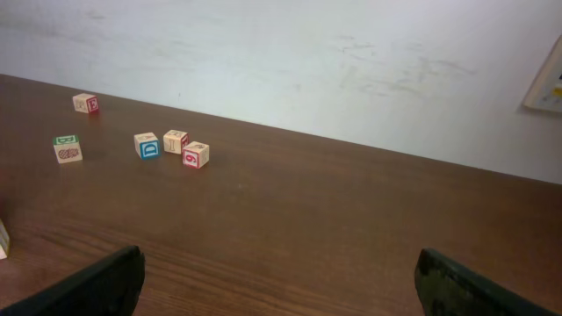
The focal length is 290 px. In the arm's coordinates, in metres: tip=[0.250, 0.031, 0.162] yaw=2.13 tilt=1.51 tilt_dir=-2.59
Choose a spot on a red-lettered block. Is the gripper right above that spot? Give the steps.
Red-lettered block: at (196, 150)
Spot straight below the gripper: below the picture
Gap right in the picture ≈ -0.113 m
Gap up in the picture ≈ 0.332 m
Picture right, in the arm's axes = (cos(yaw), sin(yaw)) = (cos(2.13), sin(2.13)) = (-0.531, 0.848)
Picture up, in the arm's axes = (-sin(yaw), cos(yaw)) = (-0.848, -0.531)
Move = gap right × picture right + gap up × picture up = -0.113 × (-0.531, 0.848) + 0.332 × (-0.848, -0.531) = (-0.222, -0.272) m
Goal = tip + move = (0.250, 0.031) + (-0.222, -0.272) = (0.028, -0.241) m
Length of the move = √((-0.222)² + (-0.272)²) = 0.351 m
Lined up (within 0.02 m)? 0.351 ≥ 0.02, so no
